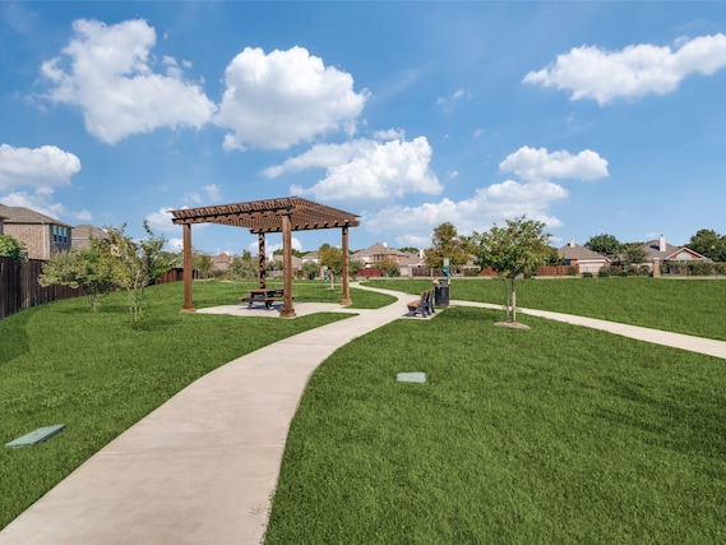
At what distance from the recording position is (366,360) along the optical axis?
7766mm

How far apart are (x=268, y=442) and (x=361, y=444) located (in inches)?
39.5

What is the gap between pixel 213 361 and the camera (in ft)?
25.7

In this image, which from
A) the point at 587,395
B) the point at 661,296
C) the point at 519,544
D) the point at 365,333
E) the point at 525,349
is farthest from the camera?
the point at 661,296

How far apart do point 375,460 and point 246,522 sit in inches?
53.8

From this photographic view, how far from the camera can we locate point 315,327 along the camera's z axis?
12.4 metres

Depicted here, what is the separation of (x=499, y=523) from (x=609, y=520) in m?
0.87

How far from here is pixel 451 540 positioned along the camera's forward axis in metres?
2.75

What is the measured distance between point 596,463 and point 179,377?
621 cm

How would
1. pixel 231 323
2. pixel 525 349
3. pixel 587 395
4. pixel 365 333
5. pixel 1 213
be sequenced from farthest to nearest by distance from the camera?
pixel 1 213
pixel 231 323
pixel 365 333
pixel 525 349
pixel 587 395

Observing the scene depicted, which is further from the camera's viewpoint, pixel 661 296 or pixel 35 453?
pixel 661 296

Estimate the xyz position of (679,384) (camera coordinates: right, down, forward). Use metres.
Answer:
(5.19, 1.85, 6.52)

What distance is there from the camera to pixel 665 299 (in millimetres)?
20602

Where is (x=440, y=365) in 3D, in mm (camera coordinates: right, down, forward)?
(1469, 1770, 7456)

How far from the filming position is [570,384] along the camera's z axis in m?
6.39

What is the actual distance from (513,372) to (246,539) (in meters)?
5.64

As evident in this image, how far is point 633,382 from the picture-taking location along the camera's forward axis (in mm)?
6620

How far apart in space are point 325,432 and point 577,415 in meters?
3.24

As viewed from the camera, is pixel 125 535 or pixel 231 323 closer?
pixel 125 535

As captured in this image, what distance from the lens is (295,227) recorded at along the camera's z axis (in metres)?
18.4

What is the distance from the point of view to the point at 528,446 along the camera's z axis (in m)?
4.18

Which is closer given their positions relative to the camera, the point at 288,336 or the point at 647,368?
the point at 647,368

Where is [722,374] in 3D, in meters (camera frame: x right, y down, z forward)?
(6.52, 1.86, 7.21)
